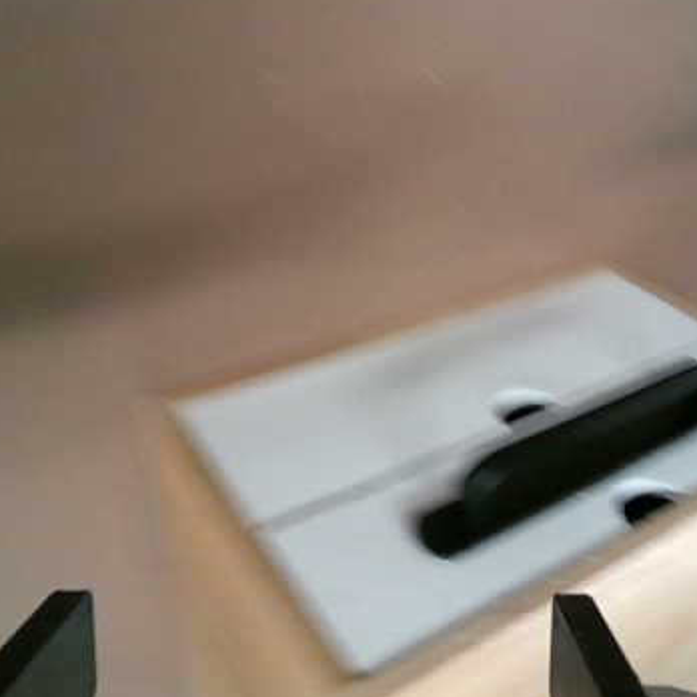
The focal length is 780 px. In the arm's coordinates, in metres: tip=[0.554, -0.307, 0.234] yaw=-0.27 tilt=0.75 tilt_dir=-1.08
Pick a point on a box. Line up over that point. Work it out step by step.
Box: pixel (361, 659)
Where the gripper would land: (44, 200)
Offset right in the image ≈ 0.038 m
Offset up in the image ≈ -0.121 m
Image right, in the arm's axes = (cos(yaw), sin(yaw)) = (cos(-0.27), sin(-0.27)) = (0.964, -0.267)
Image up, in the arm's axes = (-sin(yaw), cos(yaw)) = (0.267, 0.964)
Move = offset right * image right + offset up * image up = 0.038 * (0.964, -0.267) + (-0.121) * (0.267, 0.964) = (0.004, -0.127) m
Target = tip + move = (0.554, -0.307) + (0.004, -0.127) = (0.558, -0.434) m
Length of the move = sqrt(0.004^2 + (-0.127)^2) = 0.127 m
Lined up already (within 0.02 m)? 0.127 >= 0.02, so no
